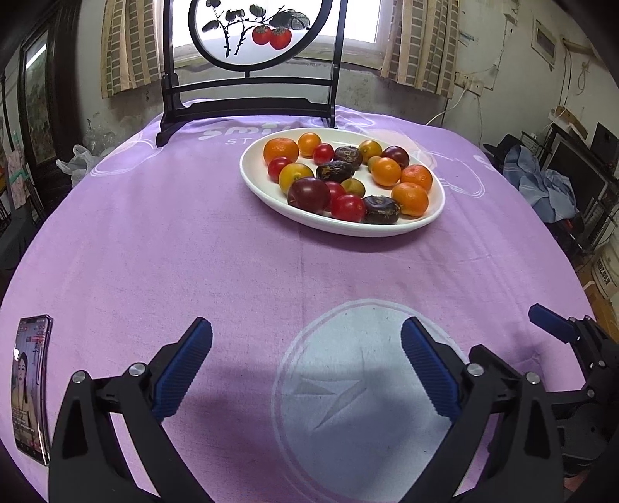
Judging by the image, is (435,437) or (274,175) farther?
(274,175)

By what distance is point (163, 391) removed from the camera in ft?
0.196

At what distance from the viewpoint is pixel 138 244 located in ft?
0.658

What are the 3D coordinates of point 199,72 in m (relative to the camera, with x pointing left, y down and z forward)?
(0.481, -0.824, 0.762)

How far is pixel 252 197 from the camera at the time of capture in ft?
0.854

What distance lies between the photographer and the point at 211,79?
80.0cm

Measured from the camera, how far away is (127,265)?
0.183 meters

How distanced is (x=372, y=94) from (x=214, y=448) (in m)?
1.220

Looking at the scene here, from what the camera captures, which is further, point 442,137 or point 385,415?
point 442,137

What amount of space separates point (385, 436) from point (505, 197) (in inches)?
18.05

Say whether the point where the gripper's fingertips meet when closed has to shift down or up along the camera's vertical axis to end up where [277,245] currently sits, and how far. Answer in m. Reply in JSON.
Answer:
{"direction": "up", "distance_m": 0.043}

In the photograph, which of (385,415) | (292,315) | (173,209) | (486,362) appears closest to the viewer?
(486,362)

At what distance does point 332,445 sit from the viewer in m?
0.111

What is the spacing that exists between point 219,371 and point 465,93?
1.404 metres

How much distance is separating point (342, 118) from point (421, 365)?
542 mm

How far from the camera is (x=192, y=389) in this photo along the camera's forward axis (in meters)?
0.126

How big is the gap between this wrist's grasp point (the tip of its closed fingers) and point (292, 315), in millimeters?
44

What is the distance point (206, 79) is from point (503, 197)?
3.860 feet

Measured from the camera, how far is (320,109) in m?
0.411

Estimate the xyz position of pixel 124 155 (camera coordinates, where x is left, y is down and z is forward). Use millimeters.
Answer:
(345, -189, 325)

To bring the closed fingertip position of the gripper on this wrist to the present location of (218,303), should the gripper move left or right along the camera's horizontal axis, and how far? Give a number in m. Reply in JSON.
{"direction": "left", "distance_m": 0.067}

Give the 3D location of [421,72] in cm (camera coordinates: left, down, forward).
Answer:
(-45.0, -70.8, 63.8)

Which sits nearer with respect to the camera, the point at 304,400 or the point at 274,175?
the point at 304,400

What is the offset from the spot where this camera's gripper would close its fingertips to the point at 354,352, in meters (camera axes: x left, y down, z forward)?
(-0.035, 0.034, 0.026)

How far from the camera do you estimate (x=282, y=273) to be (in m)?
0.196

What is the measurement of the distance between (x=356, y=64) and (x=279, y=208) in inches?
39.53

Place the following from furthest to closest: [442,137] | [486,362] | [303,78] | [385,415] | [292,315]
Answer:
[442,137]
[303,78]
[292,315]
[385,415]
[486,362]
